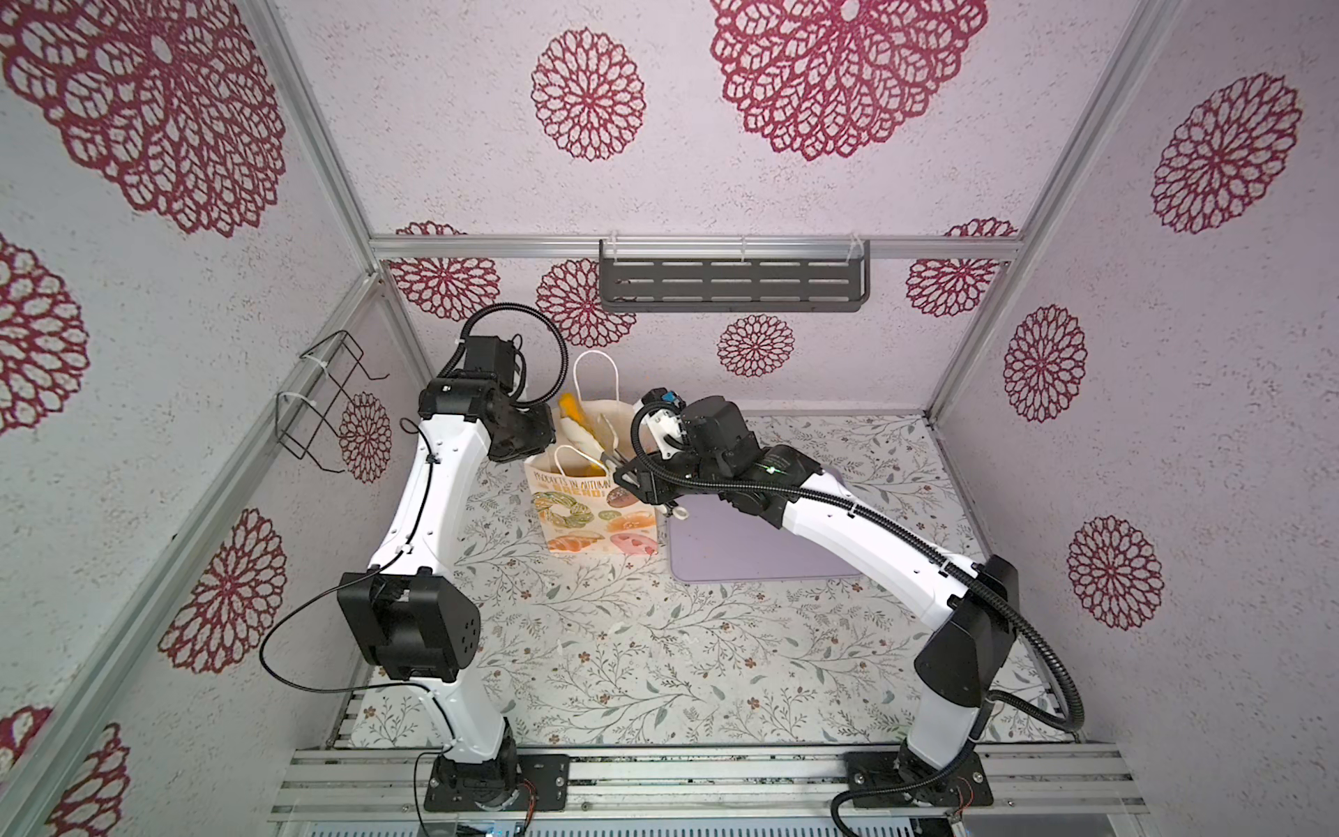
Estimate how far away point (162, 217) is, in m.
0.575
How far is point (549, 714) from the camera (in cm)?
82.0
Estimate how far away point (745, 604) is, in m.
0.939
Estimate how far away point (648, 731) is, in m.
0.808
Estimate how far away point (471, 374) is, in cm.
63.5
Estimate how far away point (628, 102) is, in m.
0.787
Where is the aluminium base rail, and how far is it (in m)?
(607, 783), 0.766 m
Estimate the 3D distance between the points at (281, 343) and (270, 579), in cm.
34.2
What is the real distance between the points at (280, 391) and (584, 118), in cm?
60.9
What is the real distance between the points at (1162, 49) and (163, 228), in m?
1.283
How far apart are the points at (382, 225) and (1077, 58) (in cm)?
113.0
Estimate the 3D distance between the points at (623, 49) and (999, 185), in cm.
65.5
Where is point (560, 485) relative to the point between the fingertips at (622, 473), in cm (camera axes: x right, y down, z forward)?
-10.1, 2.0, 5.2
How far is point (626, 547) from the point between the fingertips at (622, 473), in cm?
27.8
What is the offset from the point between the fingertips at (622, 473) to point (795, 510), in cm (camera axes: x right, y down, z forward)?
19.8, 3.3, -22.2
